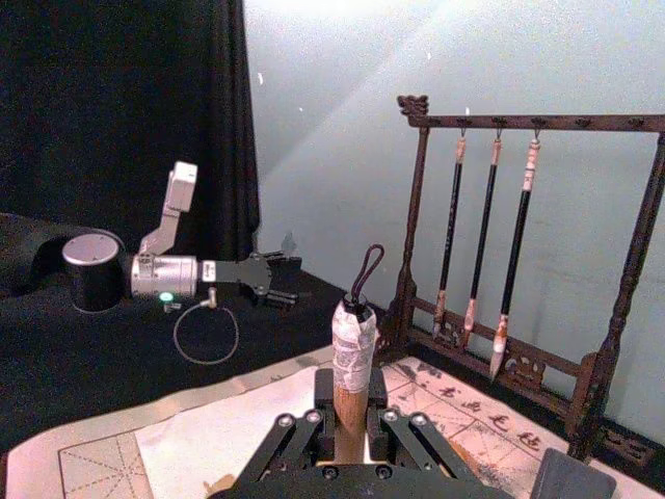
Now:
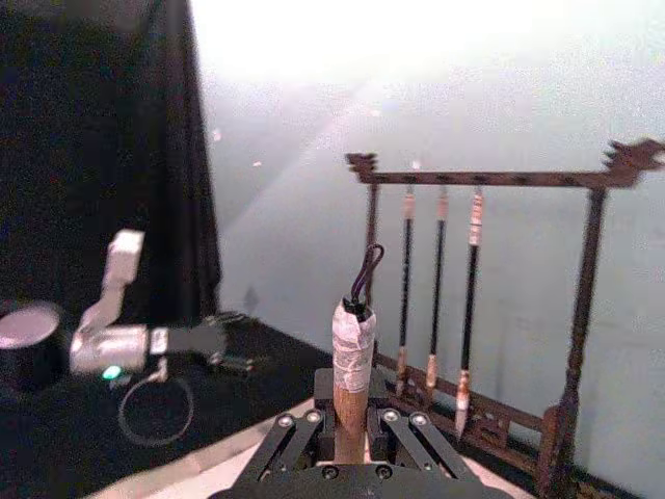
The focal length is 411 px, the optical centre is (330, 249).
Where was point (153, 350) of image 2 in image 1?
[203, 279]
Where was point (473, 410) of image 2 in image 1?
[508, 353]
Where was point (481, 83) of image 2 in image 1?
[550, 17]
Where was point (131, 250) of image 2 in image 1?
[188, 179]
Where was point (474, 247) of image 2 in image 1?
[526, 193]
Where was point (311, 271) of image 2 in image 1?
[353, 216]
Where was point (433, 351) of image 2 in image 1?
[474, 295]
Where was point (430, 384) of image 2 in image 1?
[468, 327]
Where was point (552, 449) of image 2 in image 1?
[586, 393]
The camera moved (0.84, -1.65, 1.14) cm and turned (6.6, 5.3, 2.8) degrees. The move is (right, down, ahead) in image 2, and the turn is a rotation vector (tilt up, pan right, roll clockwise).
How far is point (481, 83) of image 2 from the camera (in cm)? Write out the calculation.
Match in image 1: (550, 17)
Lens distortion: small
Corrected for the turn = (550, 17) rotated by (-6.6, -5.3, -2.8) degrees = (484, 75)
Disparity in y = 75 - 83 = -8 px, too small to triangulate
Depth by eye: about 52.9 cm
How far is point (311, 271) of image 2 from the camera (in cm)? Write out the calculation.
Match in image 1: (353, 216)
Lens distortion: small
Corrected for the turn = (353, 216) rotated by (-6.6, -5.3, -2.8) degrees = (314, 263)
Disparity in y = 263 - 271 = -8 px, too small to triangulate
Depth by eye: about 83.5 cm
